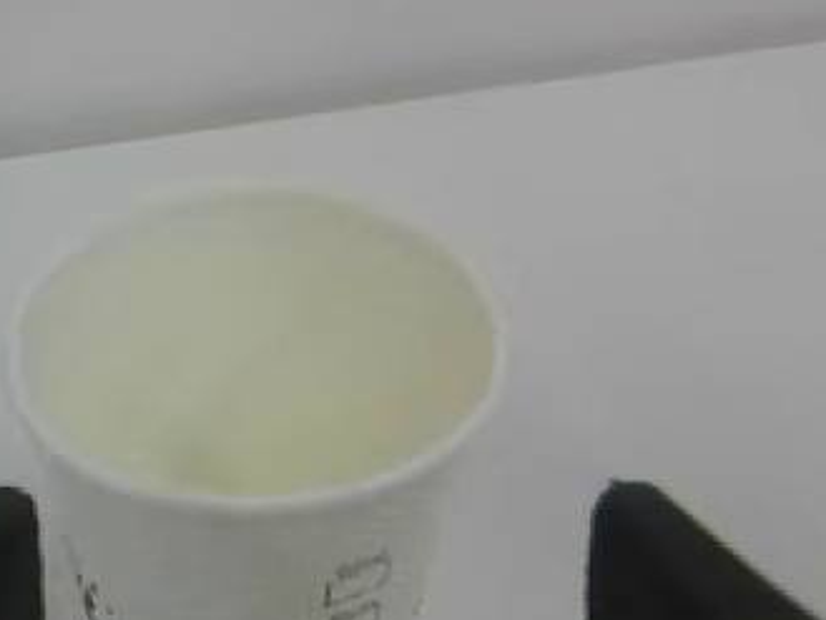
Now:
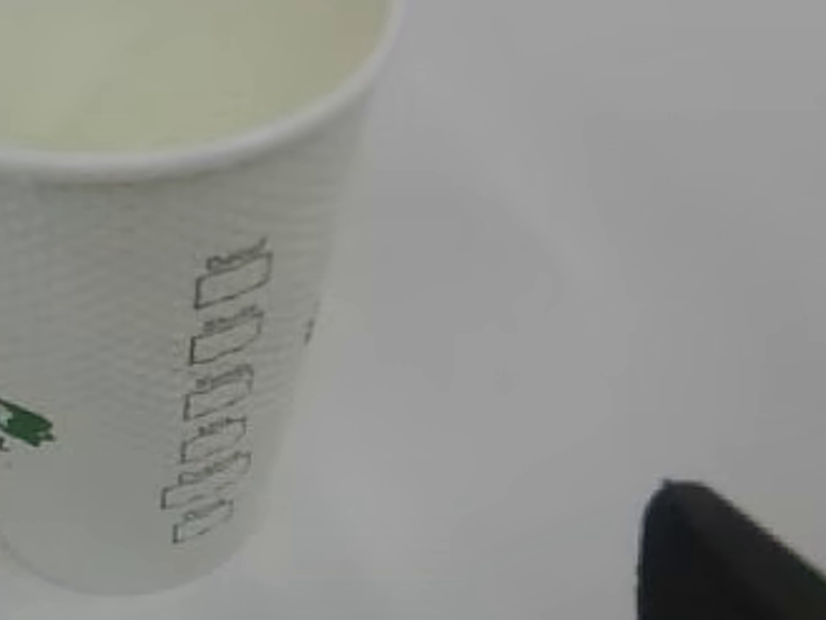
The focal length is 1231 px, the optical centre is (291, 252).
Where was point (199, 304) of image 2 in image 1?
[328, 603]
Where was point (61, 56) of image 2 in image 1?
[204, 346]
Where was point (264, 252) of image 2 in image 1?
[385, 558]
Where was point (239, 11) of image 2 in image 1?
[359, 315]
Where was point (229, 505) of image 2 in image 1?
out of view
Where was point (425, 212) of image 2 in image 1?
[522, 455]
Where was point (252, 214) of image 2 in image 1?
[376, 533]
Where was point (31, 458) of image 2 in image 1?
out of view
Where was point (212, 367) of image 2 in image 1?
out of view
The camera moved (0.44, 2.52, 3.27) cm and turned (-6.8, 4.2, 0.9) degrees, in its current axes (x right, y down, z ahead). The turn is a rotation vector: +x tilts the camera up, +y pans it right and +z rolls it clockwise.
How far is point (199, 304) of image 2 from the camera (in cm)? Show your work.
Match in image 1: (328, 603)
Lens distortion: small
Corrected for the turn = (328, 603) rotated by (6.8, -4.2, -0.9) degrees = (242, 450)
Shift in y = 450 − 304 = 146 px
Pixels from centre = 450 − 252 = 198 px
Depth = (focal length × move down − pixels from centre × move ahead) ÷ shift = (1231 × 2.52 − 198 × 3.27) ÷ 146 = (3102.12 − 647.46) ÷ 146 = 2454.66 ÷ 146 = 16.8 cm
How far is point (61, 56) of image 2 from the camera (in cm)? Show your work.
Match in image 1: (204, 346)
Lens distortion: small
Corrected for the turn = (204, 346) rotated by (6.8, -4.2, -0.9) degrees = (113, 202)
Shift in y = 202 − 56 = 146 px
Pixels from centre = 202 − 252 = -50 px
Depth = (focal length × move down − pixels from centre × move ahead) ÷ shift = (1231 × 2.52 − (-50) × 3.27) ÷ 146 = (3102.12 − (-163.5)) ÷ 146 = 3265.62 ÷ 146 = 22.4 cm
